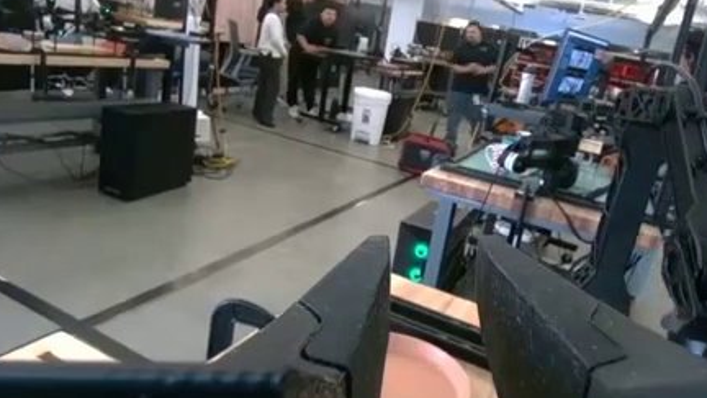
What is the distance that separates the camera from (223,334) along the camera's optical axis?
750 millimetres

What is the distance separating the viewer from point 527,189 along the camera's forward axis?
181.6cm

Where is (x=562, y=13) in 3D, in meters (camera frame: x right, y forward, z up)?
(2.138, 5.187, 1.894)

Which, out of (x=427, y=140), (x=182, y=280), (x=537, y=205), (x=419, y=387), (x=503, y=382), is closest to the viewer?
(x=503, y=382)

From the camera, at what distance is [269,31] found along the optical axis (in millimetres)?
5637

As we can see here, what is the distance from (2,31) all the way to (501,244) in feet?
13.257

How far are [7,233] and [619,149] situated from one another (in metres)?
3.058

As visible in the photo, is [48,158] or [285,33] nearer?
[48,158]

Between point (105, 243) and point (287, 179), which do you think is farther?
point (287, 179)

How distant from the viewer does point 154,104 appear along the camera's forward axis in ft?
12.021

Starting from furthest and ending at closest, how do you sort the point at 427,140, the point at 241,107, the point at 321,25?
1. the point at 241,107
2. the point at 321,25
3. the point at 427,140

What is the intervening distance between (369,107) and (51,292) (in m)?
3.891

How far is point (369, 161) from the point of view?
5.374 m

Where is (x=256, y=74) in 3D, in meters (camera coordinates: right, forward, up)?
(-1.074, 5.906, 1.385)

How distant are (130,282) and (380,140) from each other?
3743mm

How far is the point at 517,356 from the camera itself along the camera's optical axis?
8.2 centimetres

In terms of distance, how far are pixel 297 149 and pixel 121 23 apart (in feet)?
6.717

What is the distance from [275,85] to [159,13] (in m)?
1.777

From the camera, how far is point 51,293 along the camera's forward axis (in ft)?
7.789

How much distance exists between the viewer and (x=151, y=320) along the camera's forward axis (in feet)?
7.540

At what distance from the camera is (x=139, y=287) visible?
8.319 ft

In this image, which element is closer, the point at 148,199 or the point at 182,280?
the point at 182,280

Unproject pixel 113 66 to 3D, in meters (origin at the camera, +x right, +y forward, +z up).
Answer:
(-1.521, 3.430, 0.847)
